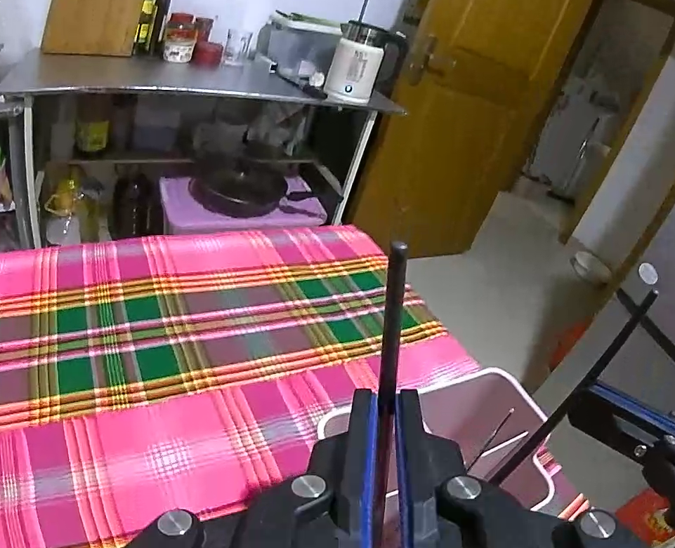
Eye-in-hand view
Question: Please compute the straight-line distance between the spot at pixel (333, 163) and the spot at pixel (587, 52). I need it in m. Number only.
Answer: 2.76

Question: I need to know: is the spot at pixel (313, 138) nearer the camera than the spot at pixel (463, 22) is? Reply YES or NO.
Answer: NO

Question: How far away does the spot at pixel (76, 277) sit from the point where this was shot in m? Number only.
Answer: 0.42

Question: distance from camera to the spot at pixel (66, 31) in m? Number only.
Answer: 1.00

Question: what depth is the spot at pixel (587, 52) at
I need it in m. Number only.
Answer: 2.77

